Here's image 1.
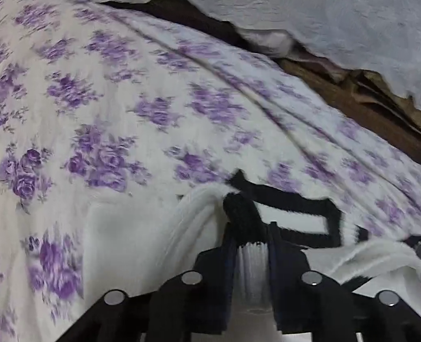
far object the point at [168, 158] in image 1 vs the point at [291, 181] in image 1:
the point at [291, 181] in image 1
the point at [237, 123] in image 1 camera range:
29.7 cm
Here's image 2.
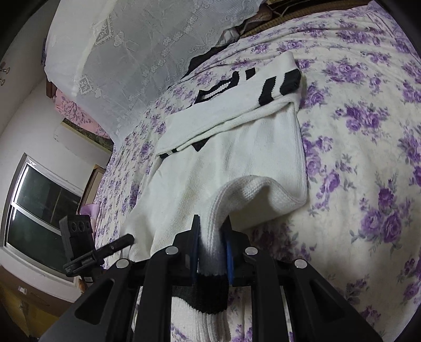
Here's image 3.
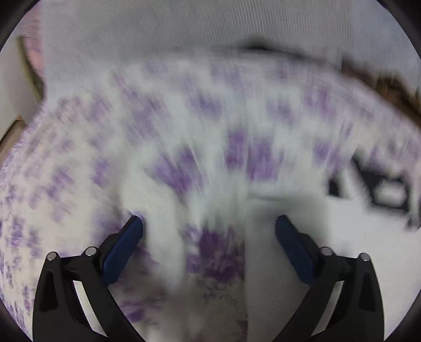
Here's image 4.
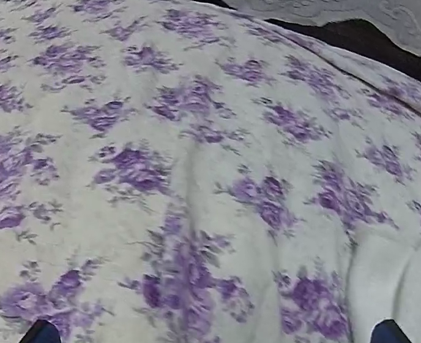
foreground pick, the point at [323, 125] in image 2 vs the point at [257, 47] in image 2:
the point at [323, 125] in image 2
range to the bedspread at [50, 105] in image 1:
19.9 cm
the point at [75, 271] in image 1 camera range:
13.8 cm
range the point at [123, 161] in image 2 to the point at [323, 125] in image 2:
84.7 cm
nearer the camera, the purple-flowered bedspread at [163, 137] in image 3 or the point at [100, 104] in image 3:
the purple-flowered bedspread at [163, 137] in image 3
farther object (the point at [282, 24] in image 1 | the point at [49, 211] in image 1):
the point at [282, 24] in image 1
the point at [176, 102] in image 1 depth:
28.0 cm
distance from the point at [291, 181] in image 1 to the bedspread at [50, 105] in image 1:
27.1 cm
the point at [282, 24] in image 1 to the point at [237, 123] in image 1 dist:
27.6 cm
